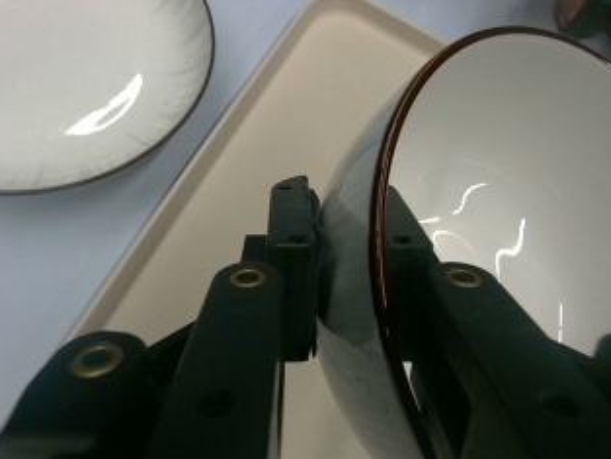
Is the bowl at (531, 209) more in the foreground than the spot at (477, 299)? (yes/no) No
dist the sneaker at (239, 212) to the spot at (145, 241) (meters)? Sneaker not visible
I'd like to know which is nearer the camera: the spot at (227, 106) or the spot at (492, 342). spot at (492, 342)
